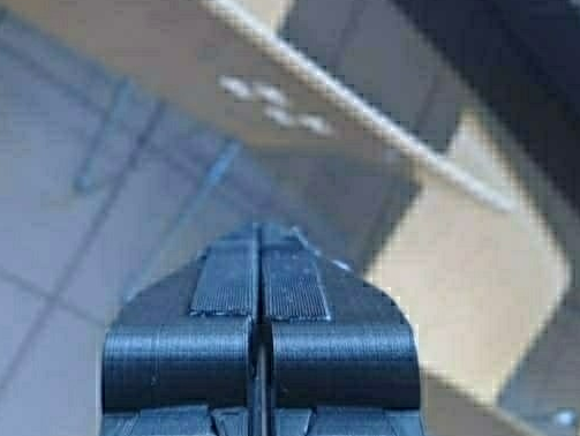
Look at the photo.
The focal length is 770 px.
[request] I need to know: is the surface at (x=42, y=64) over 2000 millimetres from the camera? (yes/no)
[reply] no
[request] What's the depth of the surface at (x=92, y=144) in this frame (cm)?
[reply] I'd estimate 111 centimetres.
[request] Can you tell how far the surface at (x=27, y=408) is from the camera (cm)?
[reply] About 107 centimetres.
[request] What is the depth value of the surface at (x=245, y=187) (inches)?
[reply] The camera is 51 inches from the surface at (x=245, y=187).
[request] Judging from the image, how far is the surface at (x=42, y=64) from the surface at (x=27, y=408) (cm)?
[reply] Around 49 centimetres.
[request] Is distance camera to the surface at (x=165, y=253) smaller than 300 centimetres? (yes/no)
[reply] yes
